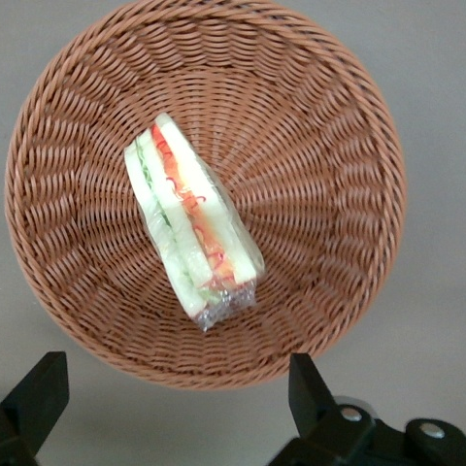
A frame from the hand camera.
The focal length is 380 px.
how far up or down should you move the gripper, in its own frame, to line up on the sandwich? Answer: 0.049 meters up
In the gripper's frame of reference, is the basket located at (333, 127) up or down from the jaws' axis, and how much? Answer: 0.114 meters up
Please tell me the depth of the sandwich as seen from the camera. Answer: 0.229 meters
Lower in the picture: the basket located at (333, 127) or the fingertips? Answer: the fingertips
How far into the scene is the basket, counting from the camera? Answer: 0.286 meters
